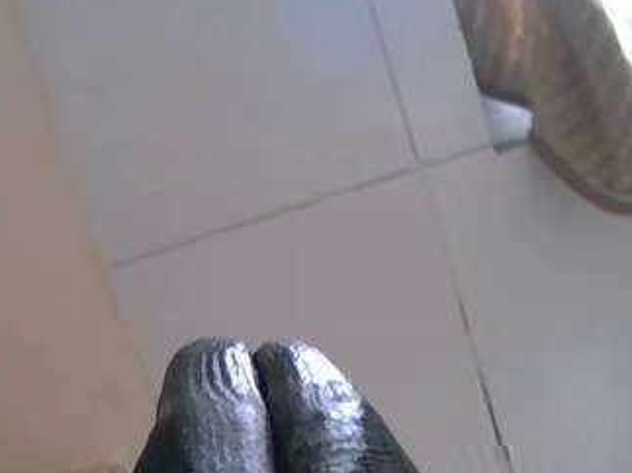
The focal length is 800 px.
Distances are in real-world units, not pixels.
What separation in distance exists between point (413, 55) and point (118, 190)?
20.4 centimetres

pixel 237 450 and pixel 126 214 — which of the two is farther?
pixel 126 214

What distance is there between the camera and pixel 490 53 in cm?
49.7

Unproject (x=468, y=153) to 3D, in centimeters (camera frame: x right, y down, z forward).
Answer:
(9.0, -5.0, 50.3)

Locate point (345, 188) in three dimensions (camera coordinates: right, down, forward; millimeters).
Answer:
(16, -29, 506)

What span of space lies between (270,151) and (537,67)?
161 mm

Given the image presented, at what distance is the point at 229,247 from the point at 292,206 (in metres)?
0.05

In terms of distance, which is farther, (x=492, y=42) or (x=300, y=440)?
(x=492, y=42)

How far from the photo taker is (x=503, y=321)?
50.5 cm

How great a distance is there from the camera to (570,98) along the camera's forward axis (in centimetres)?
46.4

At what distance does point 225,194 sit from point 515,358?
0.21 metres

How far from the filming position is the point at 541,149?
491 millimetres

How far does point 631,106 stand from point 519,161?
7.4 cm

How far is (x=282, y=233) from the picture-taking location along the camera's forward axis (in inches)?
19.89

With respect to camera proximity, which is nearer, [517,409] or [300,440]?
[300,440]

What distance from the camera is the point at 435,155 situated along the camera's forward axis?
0.50 m

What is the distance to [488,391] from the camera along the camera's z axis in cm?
50.7

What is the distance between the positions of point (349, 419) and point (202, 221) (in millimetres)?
440

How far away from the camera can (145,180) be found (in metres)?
0.51

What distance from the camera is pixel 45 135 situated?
51.0 cm

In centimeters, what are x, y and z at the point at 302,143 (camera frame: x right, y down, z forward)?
(-1.1, -5.8, 50.6)
